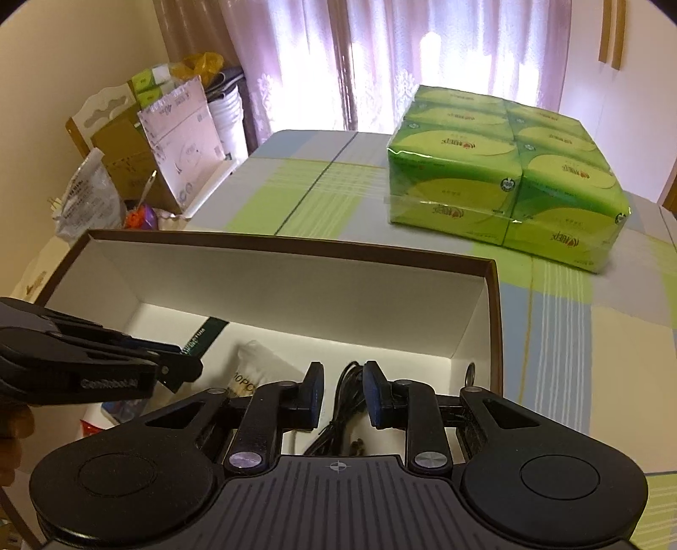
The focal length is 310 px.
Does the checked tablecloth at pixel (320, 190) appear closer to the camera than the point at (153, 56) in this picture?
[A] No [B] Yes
B
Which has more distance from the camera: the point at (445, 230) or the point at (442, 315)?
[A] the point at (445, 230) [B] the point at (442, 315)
A
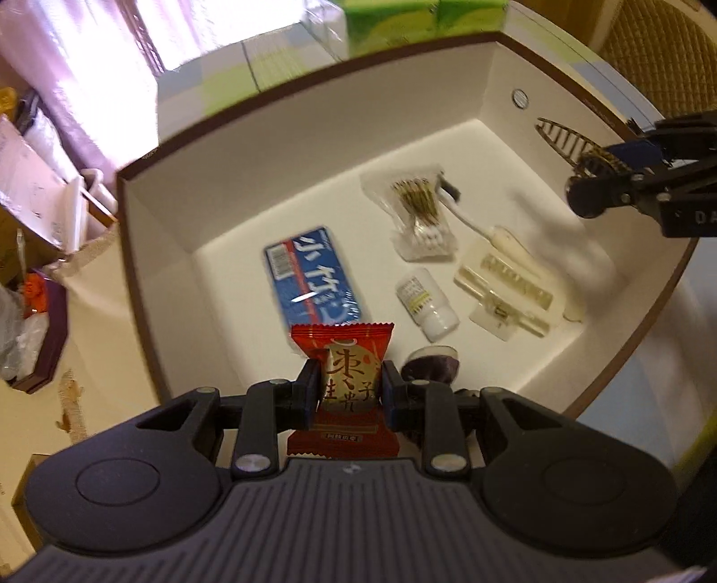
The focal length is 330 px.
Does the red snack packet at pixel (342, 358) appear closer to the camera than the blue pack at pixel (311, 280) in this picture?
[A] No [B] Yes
B
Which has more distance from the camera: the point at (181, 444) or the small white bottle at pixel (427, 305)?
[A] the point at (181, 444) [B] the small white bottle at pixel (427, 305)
B
